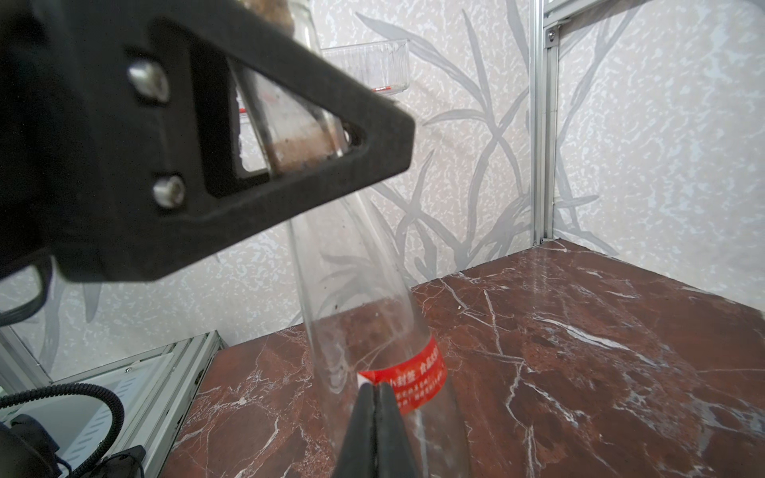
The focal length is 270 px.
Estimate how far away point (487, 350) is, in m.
0.346
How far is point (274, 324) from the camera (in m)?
0.550
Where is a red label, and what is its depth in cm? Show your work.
Position in the image: (415, 379)
Edge pixels: (398, 364), (419, 406)
Size in the image = sqrt((419 - 398)^2 + (406 - 364)^2) = 47 px
Physical size: about 1.9 cm
Depth = focal length * physical size / size in the image = 270 * 1.9 / 47 = 10.9 cm
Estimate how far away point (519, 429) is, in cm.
25.6
